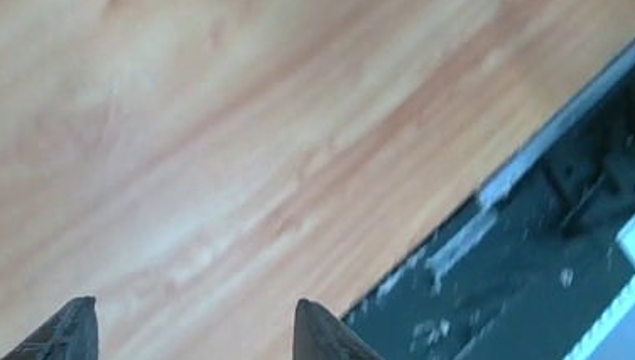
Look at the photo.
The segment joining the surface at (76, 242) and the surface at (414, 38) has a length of 8.9 inches.
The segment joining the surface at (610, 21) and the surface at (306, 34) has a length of 9.0 inches.
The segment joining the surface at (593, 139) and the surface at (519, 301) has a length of 4.5 inches.
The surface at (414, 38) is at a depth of 17.2 inches.
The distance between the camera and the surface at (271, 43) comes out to 15.4 inches.
